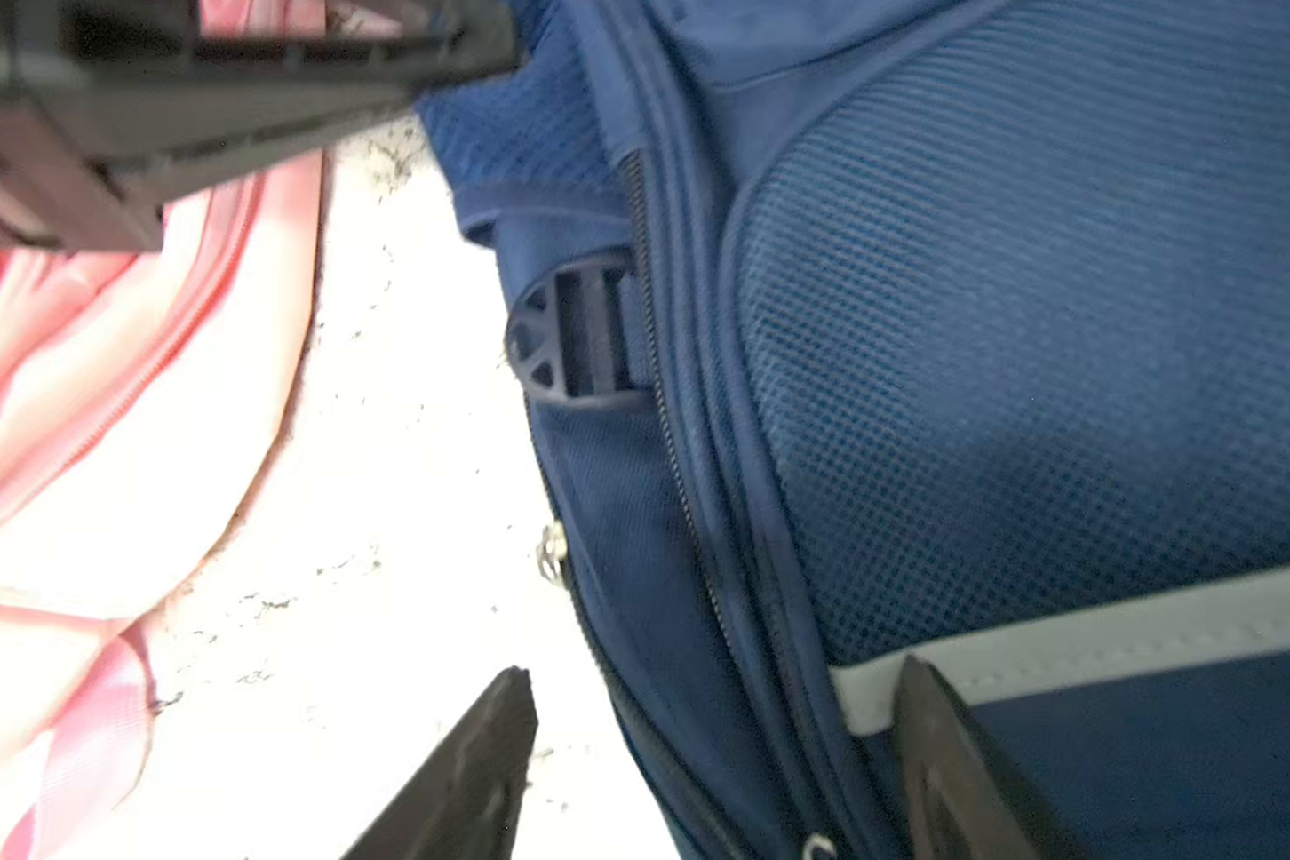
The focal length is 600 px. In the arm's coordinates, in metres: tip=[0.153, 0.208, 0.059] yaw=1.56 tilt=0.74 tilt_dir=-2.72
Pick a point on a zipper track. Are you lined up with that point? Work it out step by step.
Zipper track: pixel (688, 495)
Spot straight below the gripper: (760, 678)
Error right in the image ~ -0.014 m
Error up in the image ~ 0.033 m
Image right, in the arm's axes = (cos(yaw), sin(yaw)) = (cos(1.56), sin(1.56)) = (0.011, 1.000)
Image up, in the arm's axes = (-sin(yaw), cos(yaw)) = (-1.000, 0.011)
Move = error right * image right + error up * image up = -0.014 * (0.011, 1.000) + 0.033 * (-1.000, 0.011) = (-0.033, -0.014) m
Goal = tip + move = (0.153, 0.208) + (-0.033, -0.014) = (0.120, 0.194) m
Distance to move = sqrt((-0.033)**2 + (-0.014)**2) = 0.036 m
Lined up (within 0.02 m)? 0.036 >= 0.02, so no
